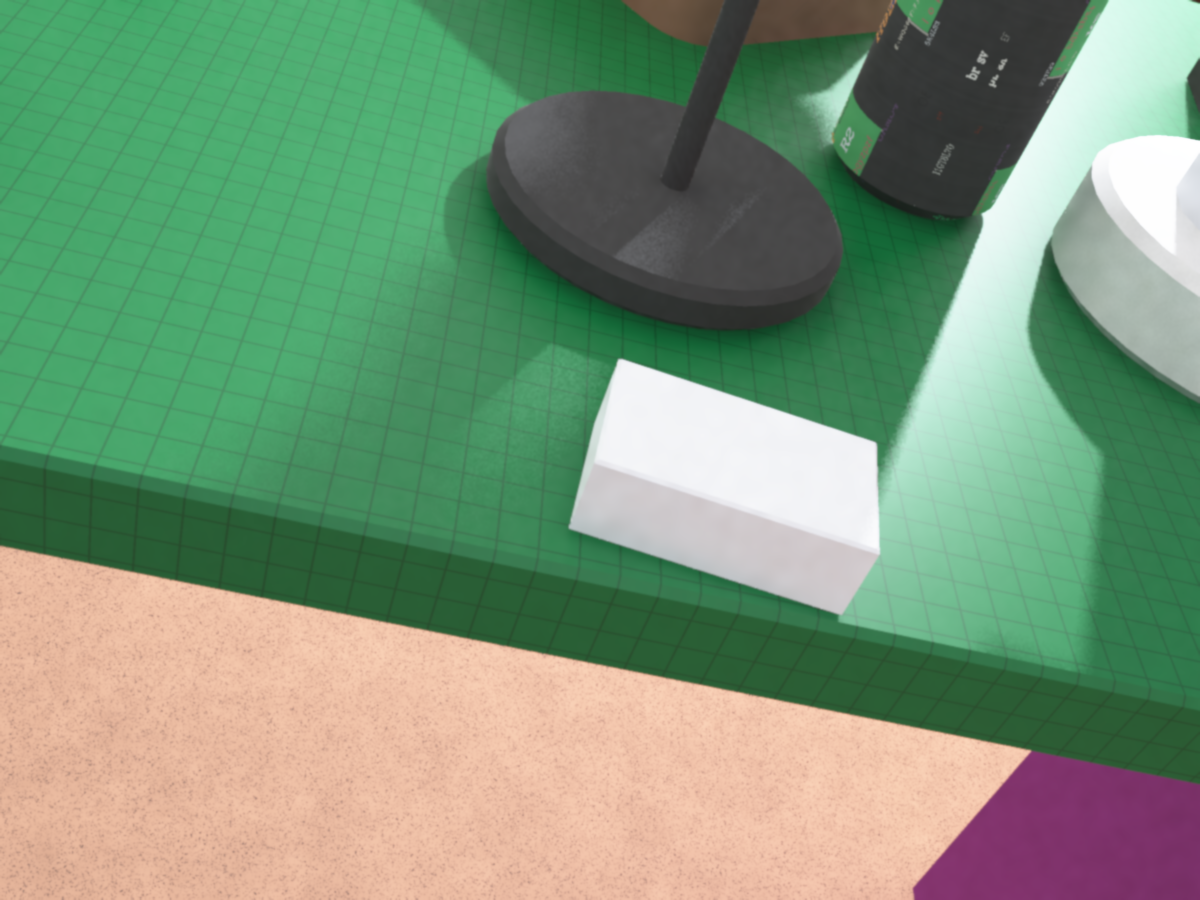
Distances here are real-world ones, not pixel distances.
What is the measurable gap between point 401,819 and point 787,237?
40.68 inches

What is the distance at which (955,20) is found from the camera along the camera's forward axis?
39.9 cm

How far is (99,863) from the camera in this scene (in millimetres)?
1169

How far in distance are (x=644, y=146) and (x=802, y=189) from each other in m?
0.052

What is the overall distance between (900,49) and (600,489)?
8.59 inches

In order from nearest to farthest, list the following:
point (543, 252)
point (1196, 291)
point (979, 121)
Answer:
point (543, 252) < point (1196, 291) < point (979, 121)

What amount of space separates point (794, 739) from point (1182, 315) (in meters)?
1.171

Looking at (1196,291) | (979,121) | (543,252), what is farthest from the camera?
(979,121)

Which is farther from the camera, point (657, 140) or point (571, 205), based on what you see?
point (657, 140)

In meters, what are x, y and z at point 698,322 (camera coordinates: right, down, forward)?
(0.027, -0.035, 0.352)

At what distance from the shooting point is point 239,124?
0.367 m

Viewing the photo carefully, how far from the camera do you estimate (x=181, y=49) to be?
1.273ft

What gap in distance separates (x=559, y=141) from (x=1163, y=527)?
201 mm

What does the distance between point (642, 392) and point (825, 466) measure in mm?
44

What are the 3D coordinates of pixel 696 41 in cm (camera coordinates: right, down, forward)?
(3.7, -15.6, 49.7)

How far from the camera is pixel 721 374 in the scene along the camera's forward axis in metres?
0.345

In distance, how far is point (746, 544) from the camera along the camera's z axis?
0.919 feet

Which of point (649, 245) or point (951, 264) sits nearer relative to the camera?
point (649, 245)

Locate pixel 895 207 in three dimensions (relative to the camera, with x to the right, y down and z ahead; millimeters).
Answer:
(101, -83, 444)

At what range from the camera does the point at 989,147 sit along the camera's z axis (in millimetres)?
422

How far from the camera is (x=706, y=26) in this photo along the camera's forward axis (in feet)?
1.617

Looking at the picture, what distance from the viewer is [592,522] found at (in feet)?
0.928

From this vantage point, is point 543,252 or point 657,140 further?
point 657,140
